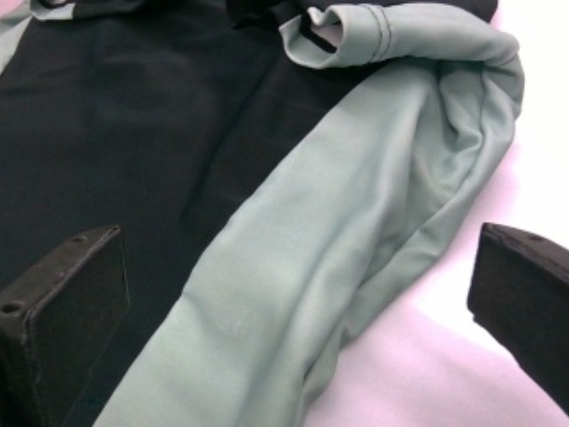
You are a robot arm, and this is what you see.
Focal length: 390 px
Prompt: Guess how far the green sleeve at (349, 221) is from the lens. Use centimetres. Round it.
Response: 13

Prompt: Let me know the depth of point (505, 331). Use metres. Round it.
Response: 0.08

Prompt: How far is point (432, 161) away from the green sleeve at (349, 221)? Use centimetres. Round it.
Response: 5

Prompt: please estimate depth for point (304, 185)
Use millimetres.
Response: 144

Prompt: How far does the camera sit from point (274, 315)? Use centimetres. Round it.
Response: 12

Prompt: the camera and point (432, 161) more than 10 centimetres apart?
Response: yes

